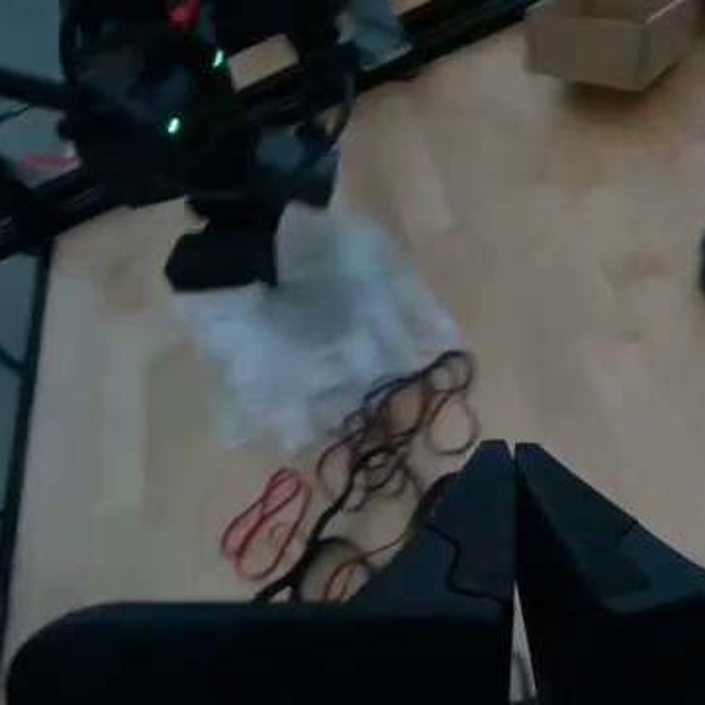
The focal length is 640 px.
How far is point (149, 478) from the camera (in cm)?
49.2
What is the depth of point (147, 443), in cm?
51.0
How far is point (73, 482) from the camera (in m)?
0.512
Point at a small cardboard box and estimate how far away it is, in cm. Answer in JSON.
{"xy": [606, 42], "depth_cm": 48.8}
